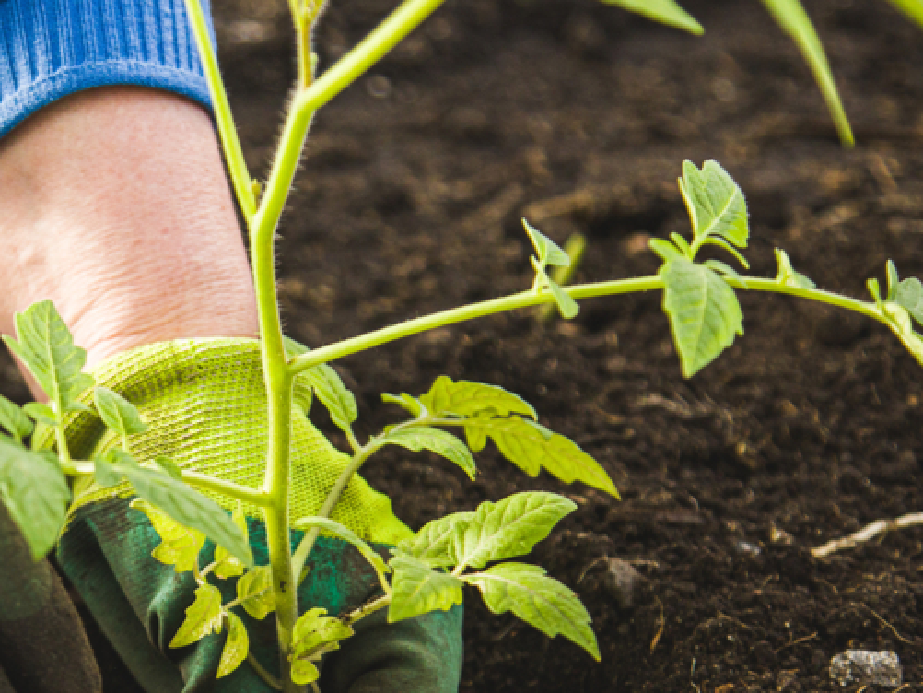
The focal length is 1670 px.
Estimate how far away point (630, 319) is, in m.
0.672
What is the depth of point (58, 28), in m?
0.504
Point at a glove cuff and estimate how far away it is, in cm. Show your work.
Pixel: (221, 430)
Endpoints: (93, 371), (409, 533)
Size in pixels = √((409 − 93)² + (533 − 371)²) = 355 px
True size ≈ 9.7 cm
Distance = focal length × true size ÷ size in pixels = 1670 × 9.7 ÷ 355 = 45.6 cm
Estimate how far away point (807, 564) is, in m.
0.523
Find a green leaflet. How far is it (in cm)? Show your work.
Pixel: (489, 531)
Endpoints: (398, 550), (575, 505)
Size in pixels = √((575 − 398)² + (550 − 505)²) = 183 px
True size ≈ 4.3 cm
Distance = focal length × true size ÷ size in pixels = 1670 × 4.3 ÷ 183 = 39.2 cm
